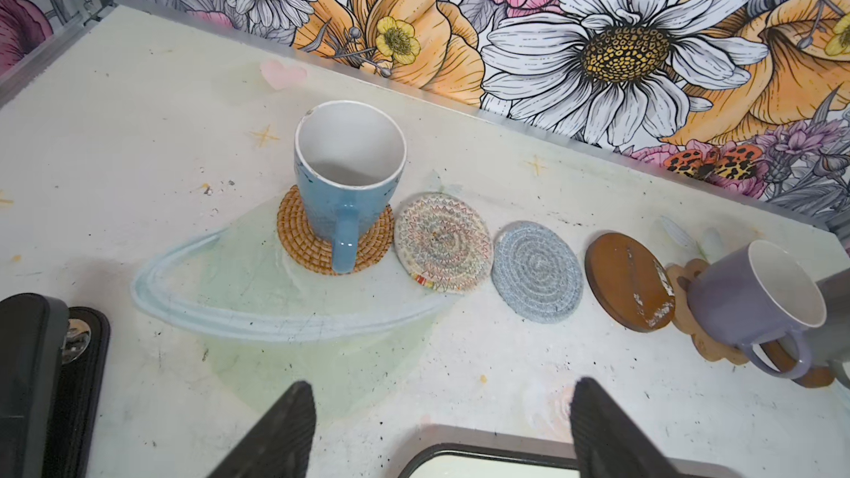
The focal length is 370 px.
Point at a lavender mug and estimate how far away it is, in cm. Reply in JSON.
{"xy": [756, 300], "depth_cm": 36.8}
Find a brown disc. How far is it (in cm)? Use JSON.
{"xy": [623, 270], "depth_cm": 43.1}
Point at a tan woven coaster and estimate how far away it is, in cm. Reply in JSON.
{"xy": [312, 252], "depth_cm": 33.3}
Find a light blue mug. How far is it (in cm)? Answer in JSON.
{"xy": [350, 145], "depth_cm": 32.0}
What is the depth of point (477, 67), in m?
0.507
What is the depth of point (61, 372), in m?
0.236
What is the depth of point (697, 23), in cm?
44.0
